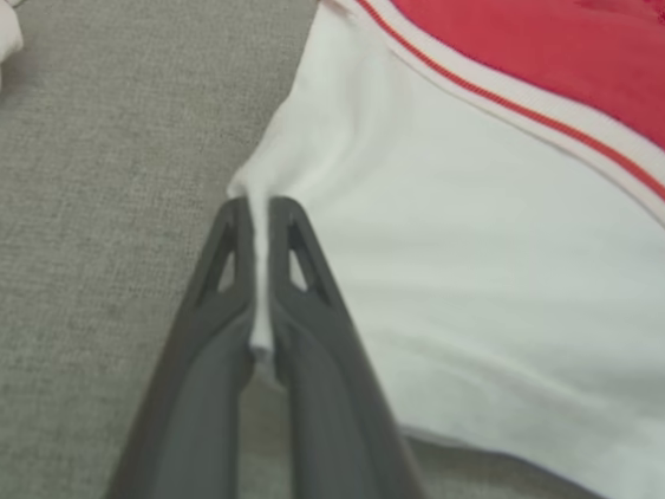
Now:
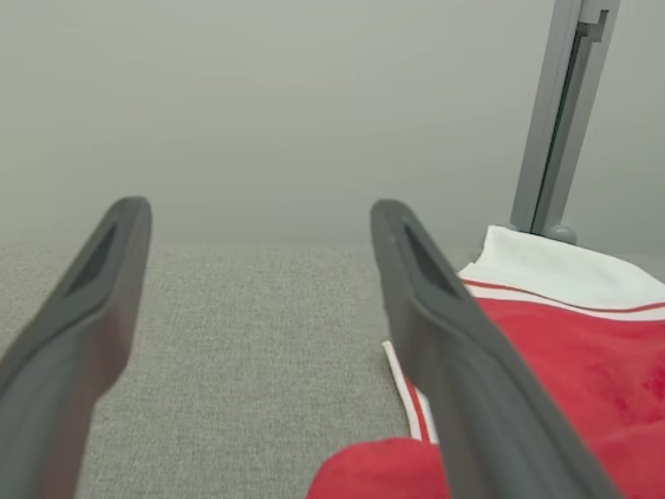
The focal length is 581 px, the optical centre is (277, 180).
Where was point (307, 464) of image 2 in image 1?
hidden
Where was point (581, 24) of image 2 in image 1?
out of view
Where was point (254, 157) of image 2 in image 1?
out of view
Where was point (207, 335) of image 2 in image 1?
out of view
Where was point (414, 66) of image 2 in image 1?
out of view
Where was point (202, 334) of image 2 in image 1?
out of view
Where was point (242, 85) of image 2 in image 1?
out of view
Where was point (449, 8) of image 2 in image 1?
out of view
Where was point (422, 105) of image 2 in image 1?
out of view
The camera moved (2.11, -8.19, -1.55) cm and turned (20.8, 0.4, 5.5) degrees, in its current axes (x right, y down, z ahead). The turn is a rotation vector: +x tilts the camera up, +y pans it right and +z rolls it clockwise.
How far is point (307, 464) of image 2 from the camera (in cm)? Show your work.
In image 1: hidden, so can't triangulate
Depth by eye ≈ 24.3 cm
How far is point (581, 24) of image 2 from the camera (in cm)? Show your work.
In image 1: out of view, so can't triangulate
Depth by eye ≈ 63.5 cm
